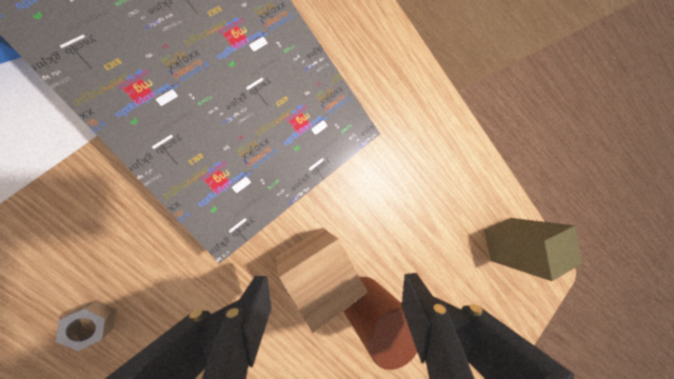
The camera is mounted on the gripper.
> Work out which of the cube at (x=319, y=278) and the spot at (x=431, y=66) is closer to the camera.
The cube at (x=319, y=278), it seems.
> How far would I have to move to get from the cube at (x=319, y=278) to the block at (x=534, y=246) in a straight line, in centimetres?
Approximately 16.6 cm.
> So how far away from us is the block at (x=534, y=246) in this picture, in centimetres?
About 17.6 cm.
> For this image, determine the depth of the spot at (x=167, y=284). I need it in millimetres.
Approximately 142 mm.
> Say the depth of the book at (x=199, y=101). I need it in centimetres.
The book at (x=199, y=101) sits about 11.9 cm away.
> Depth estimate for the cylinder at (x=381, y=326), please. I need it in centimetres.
About 12.8 cm.
